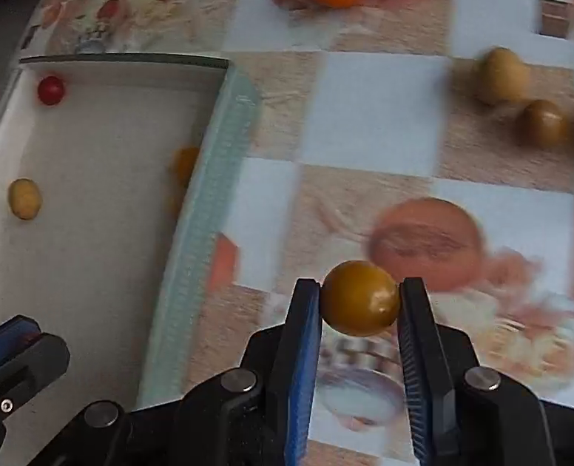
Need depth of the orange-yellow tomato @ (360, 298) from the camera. I'd estimate 4.4 inches.
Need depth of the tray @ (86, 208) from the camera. I'd estimate 10.4 inches.
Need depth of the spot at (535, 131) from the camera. I'd estimate 6.4 inches.
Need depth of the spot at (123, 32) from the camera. I'd estimate 11.5 inches.
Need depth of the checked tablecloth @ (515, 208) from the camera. I'd estimate 6.9 inches.
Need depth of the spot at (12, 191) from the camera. I'd estimate 10.4 inches.
